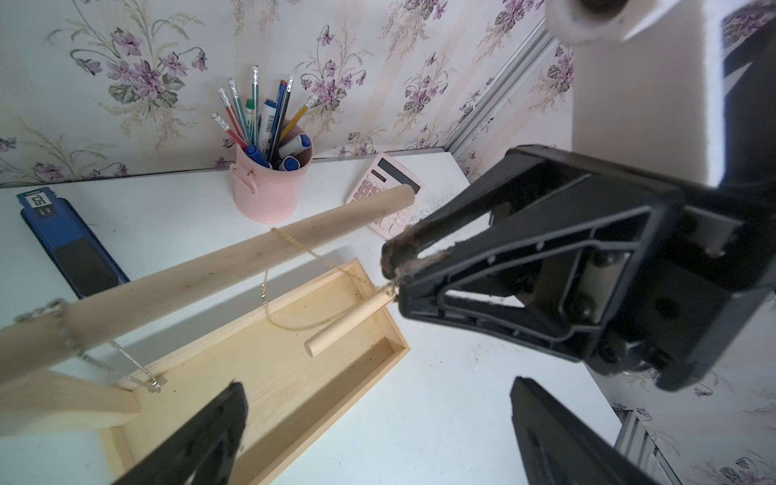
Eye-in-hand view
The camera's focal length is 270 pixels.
How far forward along the gripper's axis does the pink pen cup at pixel (268, 189) sit relative to the gripper's fingertips?
27.6 centimeters

The pink pen cup at pixel (268, 189), left or right of the fingertips, and how much?
left: 14.7 centimeters

